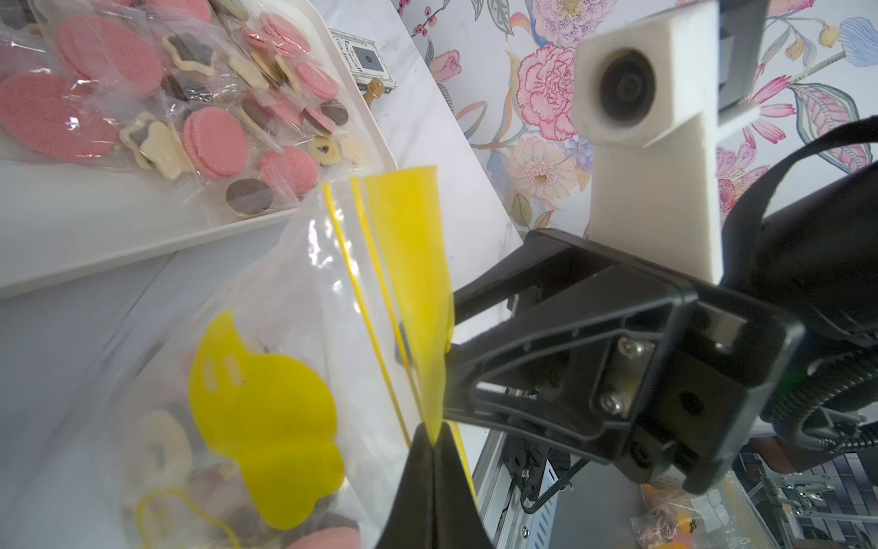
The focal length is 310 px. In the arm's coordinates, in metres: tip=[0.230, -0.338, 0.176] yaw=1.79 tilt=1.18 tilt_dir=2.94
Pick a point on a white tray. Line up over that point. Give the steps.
White tray: at (83, 220)
Where the gripper would land: (255, 452)
Error right in the image ≈ -0.122 m
Error up in the image ≈ 0.103 m
Image right, in the arm's axes = (cos(yaw), sin(yaw)) = (cos(1.79), sin(1.79)) = (-0.217, 0.976)
Image up, in the arm's axes = (-sin(yaw), cos(yaw)) = (-0.976, -0.217)
Move = error right × image right + error up × image up = -0.122 × (-0.217, 0.976) + 0.103 × (-0.976, -0.217) = (-0.074, -0.141) m
New position = tip + move = (0.230, -0.338) + (-0.074, -0.141) = (0.156, -0.479) m
Length of the move = √((-0.074)² + (-0.141)²) = 0.159 m
Lined up to begin with (within 0.02 m)? 0.159 ≥ 0.02, so no
